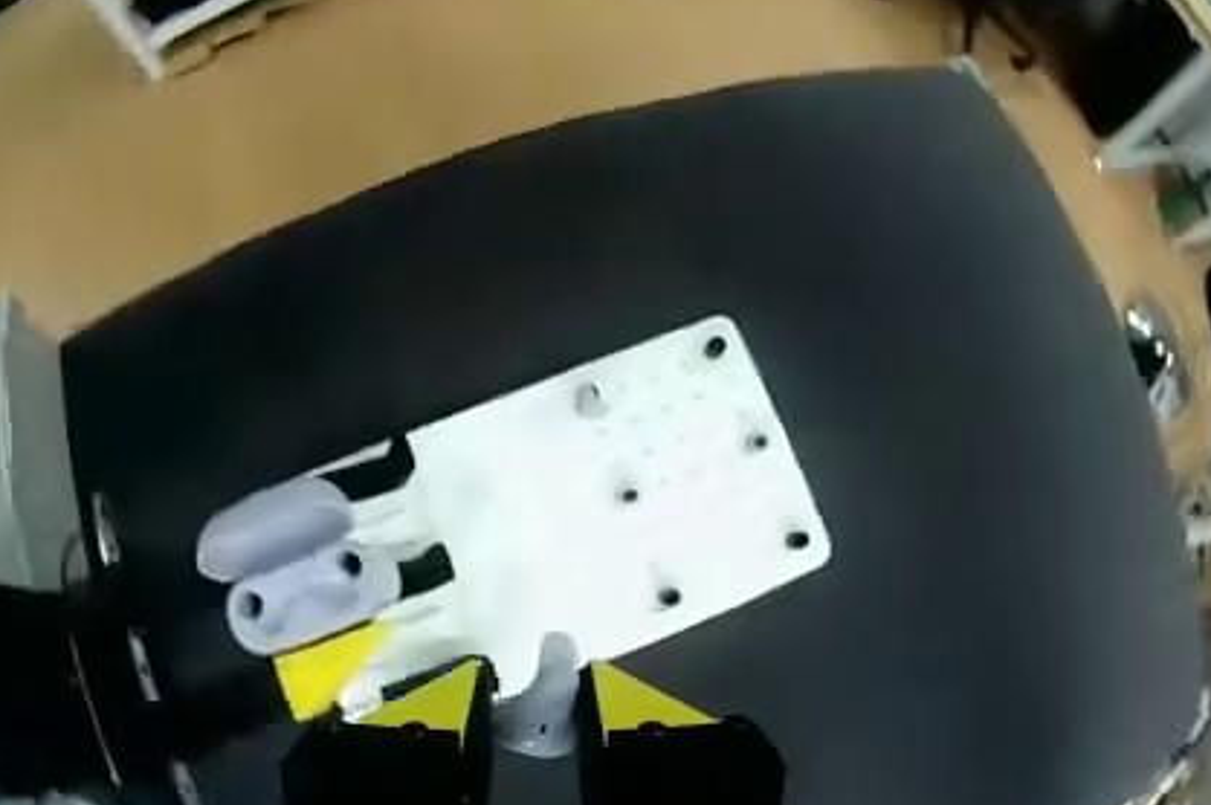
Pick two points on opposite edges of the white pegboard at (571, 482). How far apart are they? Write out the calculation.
Physical size ≈ 15.8 cm
Edge pixels: (535, 387), (636, 649)
Apparent size = √((636 − 535)² + (649 − 387)²) = 281 px
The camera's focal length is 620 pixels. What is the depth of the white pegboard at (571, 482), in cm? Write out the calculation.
Distance from the camera = focal length × physical size / apparent size = 620 × 15.8 / 281 = 34.9 cm
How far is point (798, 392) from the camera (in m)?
0.351
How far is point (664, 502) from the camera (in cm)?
33.6
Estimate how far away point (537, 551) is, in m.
0.334
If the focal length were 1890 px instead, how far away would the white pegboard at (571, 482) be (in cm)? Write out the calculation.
Distance from the camera = focal length × physical size / apparent size = 1890 × 15.8 / 281 = 106.3 cm
